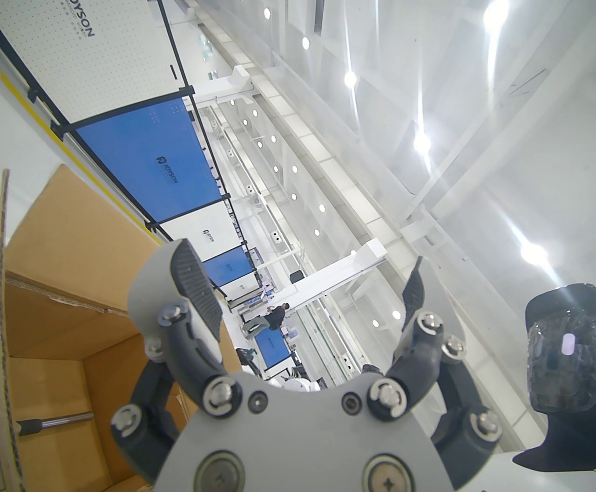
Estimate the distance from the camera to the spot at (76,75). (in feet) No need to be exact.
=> 5ft.
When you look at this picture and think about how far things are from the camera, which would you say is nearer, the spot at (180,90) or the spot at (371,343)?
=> The spot at (180,90).
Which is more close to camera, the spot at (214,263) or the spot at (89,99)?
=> The spot at (89,99).
